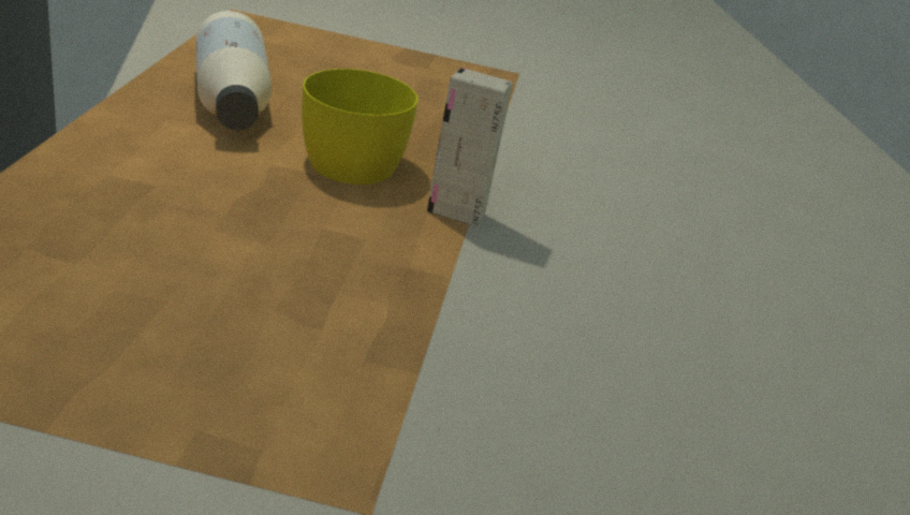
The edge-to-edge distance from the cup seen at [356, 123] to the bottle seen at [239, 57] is 3.2 centimetres.
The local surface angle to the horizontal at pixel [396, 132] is 87°.
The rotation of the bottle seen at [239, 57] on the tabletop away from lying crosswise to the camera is 76°.
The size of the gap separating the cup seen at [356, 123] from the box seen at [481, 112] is 3.2 centimetres.
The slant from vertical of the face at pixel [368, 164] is 13°.
